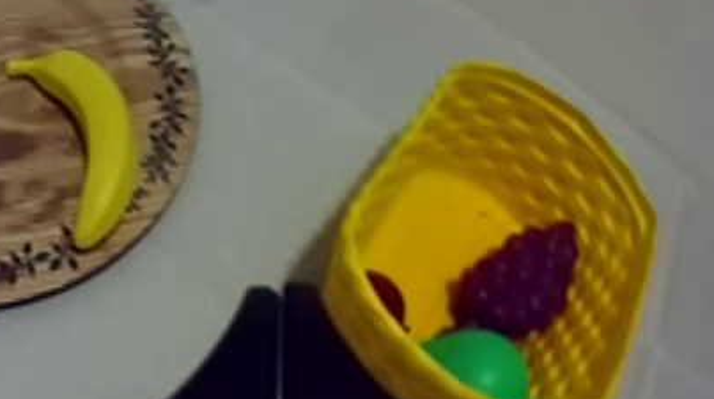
> Point to the green fruit.
482,364
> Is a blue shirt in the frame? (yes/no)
No
> camera to point 528,181 distance pls
Somewhere near 485 millimetres.
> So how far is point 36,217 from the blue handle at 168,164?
I don't see any blue handle in this image.
